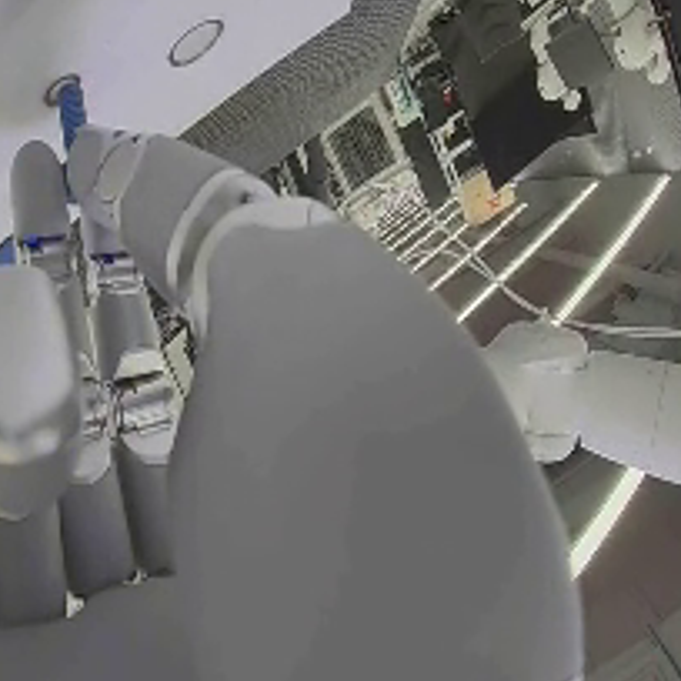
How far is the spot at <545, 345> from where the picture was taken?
1.5ft.
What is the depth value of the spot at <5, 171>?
0.4ft.
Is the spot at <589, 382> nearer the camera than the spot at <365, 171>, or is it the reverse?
The spot at <589, 382>.
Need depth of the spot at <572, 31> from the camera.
6.9ft.
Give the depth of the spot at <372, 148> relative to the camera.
8.2ft.
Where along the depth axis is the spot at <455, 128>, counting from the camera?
11.1ft.
